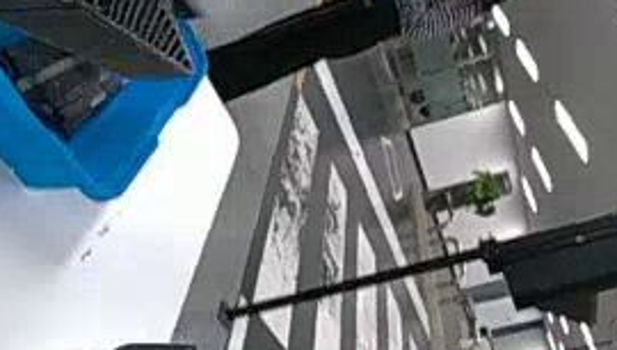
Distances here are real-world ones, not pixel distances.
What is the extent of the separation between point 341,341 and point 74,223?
3183 millimetres

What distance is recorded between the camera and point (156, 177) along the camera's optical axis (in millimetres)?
627

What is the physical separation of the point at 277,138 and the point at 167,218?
2820 mm

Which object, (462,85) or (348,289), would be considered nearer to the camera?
(348,289)

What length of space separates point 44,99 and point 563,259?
5.815 feet

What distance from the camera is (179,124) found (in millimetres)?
717

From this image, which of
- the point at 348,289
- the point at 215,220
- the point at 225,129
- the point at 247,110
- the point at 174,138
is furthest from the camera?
the point at 247,110

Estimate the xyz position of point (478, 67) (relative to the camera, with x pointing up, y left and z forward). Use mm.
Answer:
(1561, -2473, 7049)

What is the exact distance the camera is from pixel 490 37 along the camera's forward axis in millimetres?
6926

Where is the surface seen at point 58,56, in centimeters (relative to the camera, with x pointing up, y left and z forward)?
(10.6, 22.2, 48.5)

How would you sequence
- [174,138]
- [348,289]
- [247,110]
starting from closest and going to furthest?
[174,138]
[348,289]
[247,110]

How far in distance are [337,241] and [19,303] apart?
3498 mm

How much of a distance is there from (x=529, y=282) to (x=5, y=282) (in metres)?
1.740

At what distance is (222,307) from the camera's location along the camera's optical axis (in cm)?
215.8

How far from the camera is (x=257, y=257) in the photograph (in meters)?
2.616

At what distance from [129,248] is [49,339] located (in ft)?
0.443

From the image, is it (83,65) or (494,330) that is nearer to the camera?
(83,65)

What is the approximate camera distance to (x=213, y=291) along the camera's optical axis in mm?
2133

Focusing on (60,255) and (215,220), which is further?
(215,220)

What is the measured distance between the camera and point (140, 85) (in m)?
0.604

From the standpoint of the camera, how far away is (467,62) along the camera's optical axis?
7.096m

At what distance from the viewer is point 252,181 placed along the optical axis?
2.833 metres

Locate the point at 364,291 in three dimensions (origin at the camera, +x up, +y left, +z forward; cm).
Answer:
(-104.9, -50.7, 437.9)
